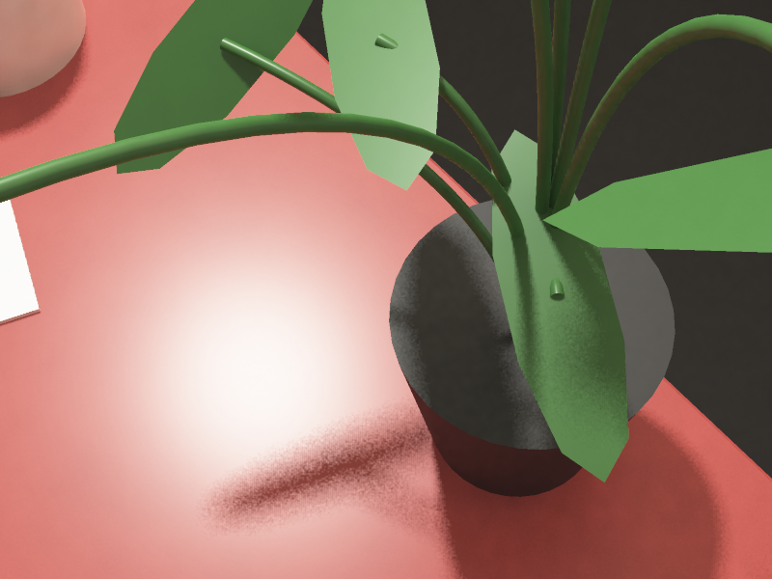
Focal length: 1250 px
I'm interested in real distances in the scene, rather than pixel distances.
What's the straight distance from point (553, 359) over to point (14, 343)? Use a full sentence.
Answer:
Point (553, 359) and point (14, 343) are 0.258 m apart.
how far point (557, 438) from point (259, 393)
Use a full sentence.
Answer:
The direct distance between point (557, 438) and point (259, 393) works out to 0.188 m.
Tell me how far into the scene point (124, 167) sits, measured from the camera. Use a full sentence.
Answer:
Point (124, 167) sits 0.388 m from the camera.
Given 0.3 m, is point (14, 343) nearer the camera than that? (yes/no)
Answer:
no
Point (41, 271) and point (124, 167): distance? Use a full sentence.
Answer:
Point (41, 271) and point (124, 167) sit about 0.153 m from each other.
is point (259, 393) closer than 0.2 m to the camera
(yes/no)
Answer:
no
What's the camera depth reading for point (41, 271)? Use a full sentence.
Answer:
In this image, the depth of point (41, 271) is roughly 0.523 m.
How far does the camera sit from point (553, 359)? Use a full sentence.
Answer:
Point (553, 359) has a depth from the camera of 0.340 m.
